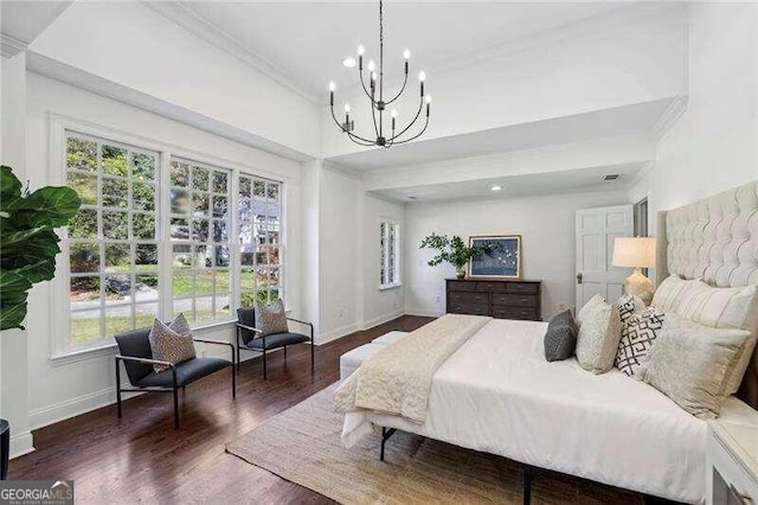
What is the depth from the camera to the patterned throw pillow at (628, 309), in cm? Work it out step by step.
Edge pixels: (641, 300), (620, 321)
Physical span parallel to the image plane ~ 19.7 cm
Apparent span = sqrt((641 - 620)**2 + (321 - 300)**2) = 30 px
Focal length ~ 340 px
Distance from the camera = focal length * physical span / apparent span = 340 * 19.7 / 30 = 223.3 cm
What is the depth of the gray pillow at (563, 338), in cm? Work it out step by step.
Edge pixels: (565, 309), (557, 361)
Physical span parallel to the image plane ~ 33.4 cm
Apparent span = sqrt((565 - 557)**2 + (361 - 309)**2) = 53 px
Distance from the camera = focal length * physical span / apparent span = 340 * 33.4 / 53 = 214.3 cm
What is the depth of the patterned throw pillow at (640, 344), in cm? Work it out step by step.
Edge pixels: (643, 309), (633, 376)
Physical span parallel to the image plane ~ 38.3 cm
Apparent span = sqrt((643 - 633)**2 + (376 - 309)**2) = 68 px
Distance from the camera = focal length * physical span / apparent span = 340 * 38.3 / 68 = 191.5 cm
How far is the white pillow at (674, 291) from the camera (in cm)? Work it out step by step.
Edge pixels: (659, 311), (695, 279)
Physical span parallel to the image plane ~ 32.1 cm
Apparent span = sqrt((695 - 659)**2 + (311 - 279)**2) = 48 px
Distance from the camera = focal length * physical span / apparent span = 340 * 32.1 / 48 = 227.4 cm
